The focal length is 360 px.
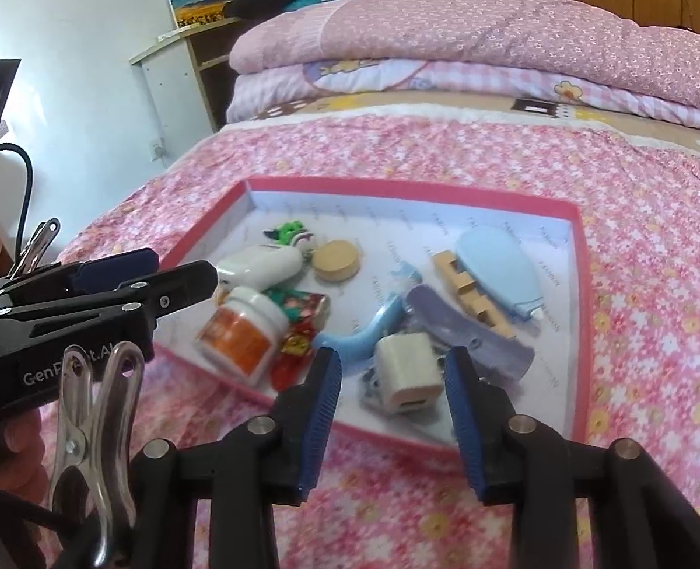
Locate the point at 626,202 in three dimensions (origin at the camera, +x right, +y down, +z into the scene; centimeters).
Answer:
(25.7, -7.5, 25.8)

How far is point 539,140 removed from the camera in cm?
35.9

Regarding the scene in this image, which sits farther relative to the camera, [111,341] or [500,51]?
[500,51]

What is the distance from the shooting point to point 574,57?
0.417 metres

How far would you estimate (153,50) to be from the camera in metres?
1.049

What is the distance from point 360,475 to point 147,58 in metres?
1.652

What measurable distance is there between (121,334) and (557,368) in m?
0.194

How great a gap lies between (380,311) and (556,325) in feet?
0.334

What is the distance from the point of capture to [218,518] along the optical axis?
0.054 meters

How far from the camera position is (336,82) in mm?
649

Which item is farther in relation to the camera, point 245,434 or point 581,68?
point 581,68

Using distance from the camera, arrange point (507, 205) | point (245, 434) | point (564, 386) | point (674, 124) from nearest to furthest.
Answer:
point (245, 434) < point (564, 386) < point (507, 205) < point (674, 124)

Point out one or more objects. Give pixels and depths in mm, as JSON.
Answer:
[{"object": "white charger cube", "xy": [409, 378], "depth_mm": 149}, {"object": "lilac clip", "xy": [465, 328], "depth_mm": 173}]

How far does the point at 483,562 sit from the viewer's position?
4.51 inches

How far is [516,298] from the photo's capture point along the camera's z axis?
18.6 cm

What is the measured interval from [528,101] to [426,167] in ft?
1.125

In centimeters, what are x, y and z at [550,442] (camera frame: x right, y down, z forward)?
(4.4, 3.6, 6.6)

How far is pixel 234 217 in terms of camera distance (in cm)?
31.1
